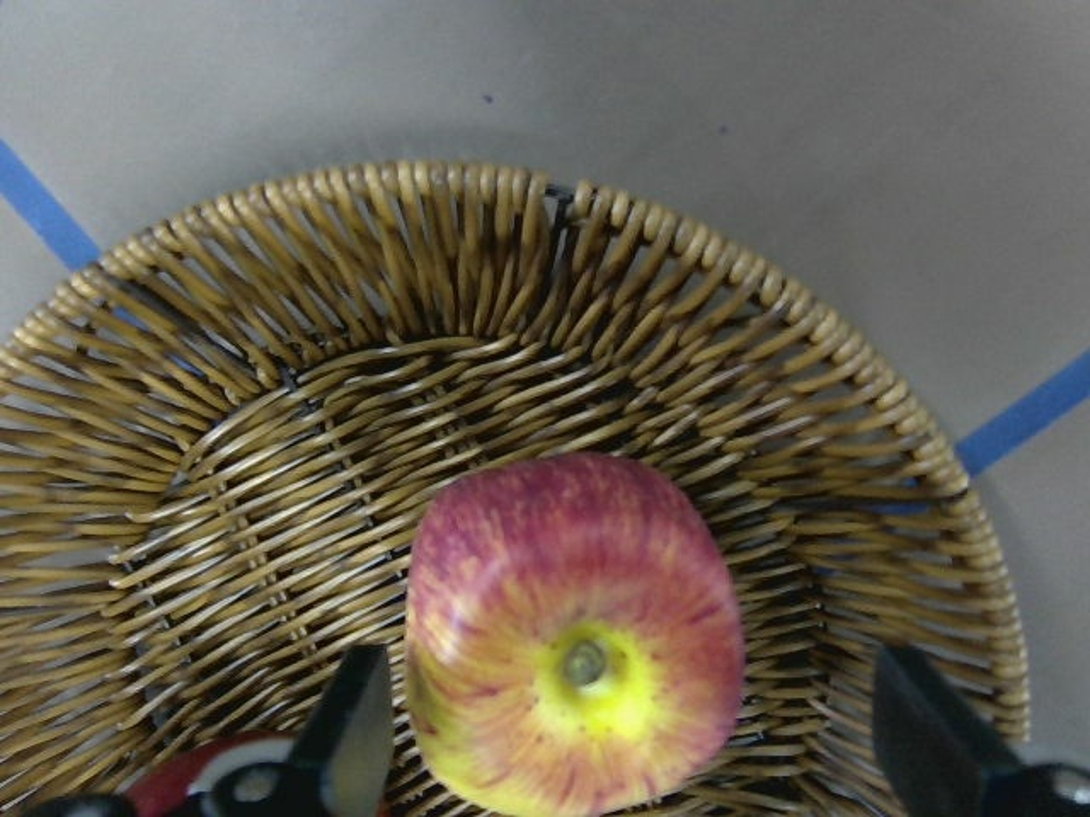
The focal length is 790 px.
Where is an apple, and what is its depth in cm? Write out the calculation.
Location: (576, 651)
Edges: (406, 634), (741, 634)
Apparent span = 741 - 406 = 335 px
True span ~ 5.8 cm
Distance = focal length * true span / apparent span = 790 * 5.8 / 335 = 13.7 cm
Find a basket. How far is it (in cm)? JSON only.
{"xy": [240, 404], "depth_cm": 18.6}
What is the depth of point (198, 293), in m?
0.167
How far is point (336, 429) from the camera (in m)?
0.183
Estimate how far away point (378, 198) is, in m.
0.157
